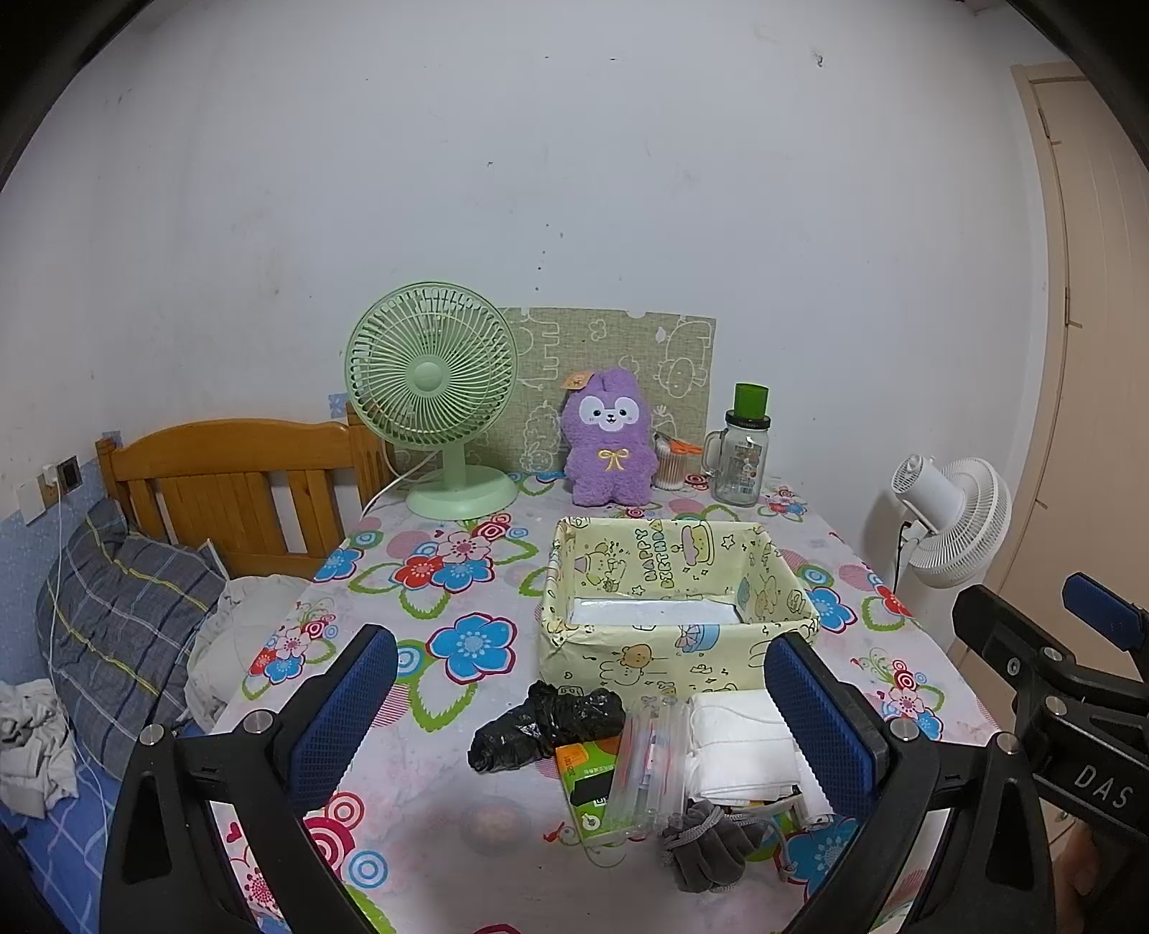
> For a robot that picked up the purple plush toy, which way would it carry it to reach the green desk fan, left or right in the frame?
left
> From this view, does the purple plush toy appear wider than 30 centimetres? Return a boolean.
false
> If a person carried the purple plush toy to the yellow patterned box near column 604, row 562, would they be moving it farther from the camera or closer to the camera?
closer
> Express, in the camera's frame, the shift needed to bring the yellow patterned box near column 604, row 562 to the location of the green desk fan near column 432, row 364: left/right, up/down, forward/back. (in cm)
left: 19.4, up: 21.7, forward: 5.9
